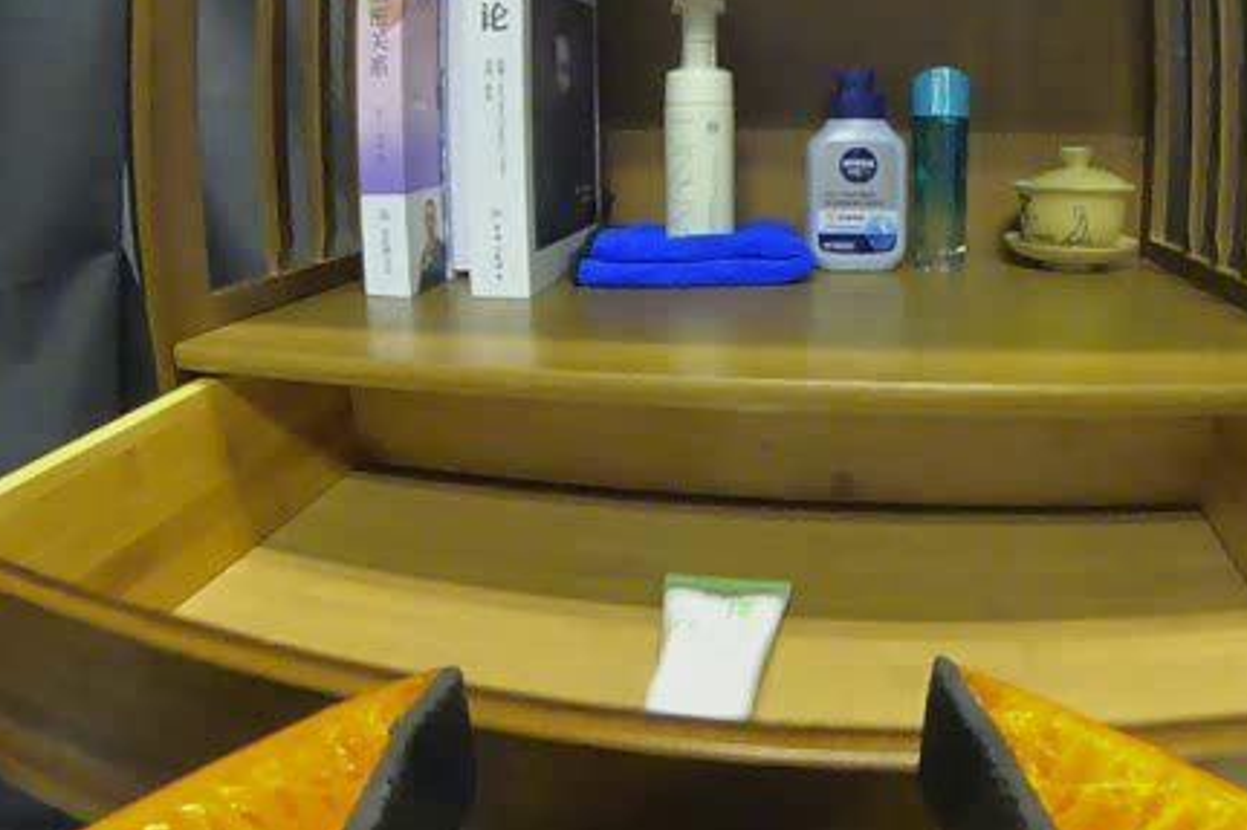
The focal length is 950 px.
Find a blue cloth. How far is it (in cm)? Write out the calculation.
Pixel: (635, 247)
Edge pixels: (591, 241), (802, 241)
Apparent size = 802 - 591 = 211 px
Physical size ≈ 12.3 cm
Depth = focal length × physical size / apparent size = 950 × 12.3 / 211 = 55.4 cm
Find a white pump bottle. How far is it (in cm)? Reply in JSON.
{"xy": [698, 88], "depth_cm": 58.1}
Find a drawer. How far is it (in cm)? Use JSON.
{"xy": [209, 571], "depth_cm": 39.2}
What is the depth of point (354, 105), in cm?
54.2
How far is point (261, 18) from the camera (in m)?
0.462
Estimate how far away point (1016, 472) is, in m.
0.456
